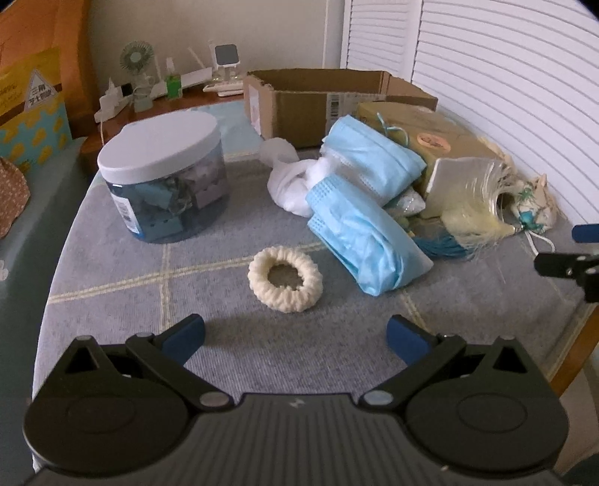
Q: Does the cream scrunchie need a smaller clear spot on the shelf than the plastic jar before the robot sets it down?
A: yes
Q: Would nudging the plastic jar leftward in the camera's view give it more room from the cream scrunchie?
A: yes
Q: When the plastic jar is spotted before the cream scrunchie during a straight side-to-side glance across the photo, toward which side, left or right, is the glance moving?
A: right
Q: If both sat the same distance from one lamp, which of the plastic jar or the cream scrunchie would cast the smaller shadow?
A: the cream scrunchie
